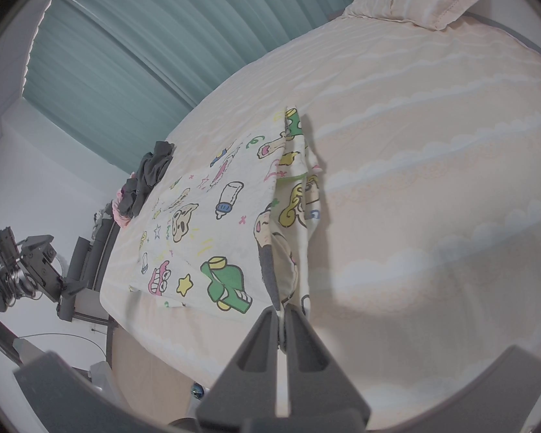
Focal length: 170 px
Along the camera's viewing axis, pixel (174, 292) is 0.14 m out.
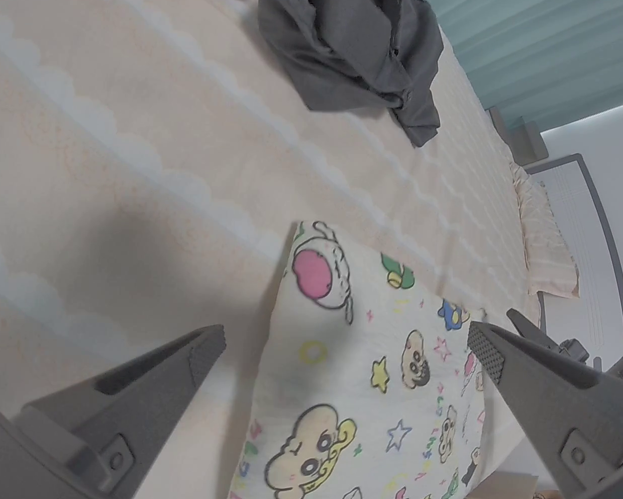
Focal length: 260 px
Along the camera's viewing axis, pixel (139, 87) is 0.11 m out.
